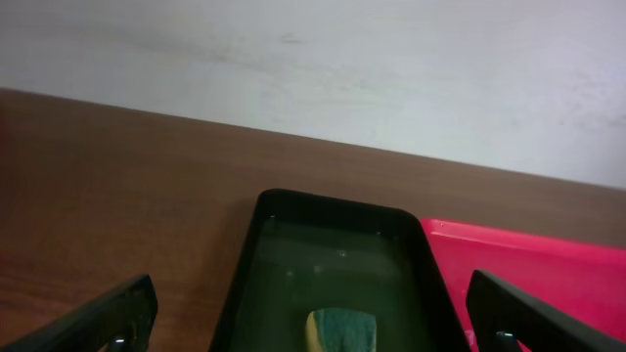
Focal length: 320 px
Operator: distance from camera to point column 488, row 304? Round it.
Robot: 8 cm
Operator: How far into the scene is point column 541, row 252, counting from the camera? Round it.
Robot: 42 cm
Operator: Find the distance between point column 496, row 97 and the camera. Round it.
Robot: 59 cm
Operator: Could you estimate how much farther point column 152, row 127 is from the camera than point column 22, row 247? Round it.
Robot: 26 cm
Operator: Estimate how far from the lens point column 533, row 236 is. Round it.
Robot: 43 cm
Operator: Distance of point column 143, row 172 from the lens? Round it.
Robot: 43 cm
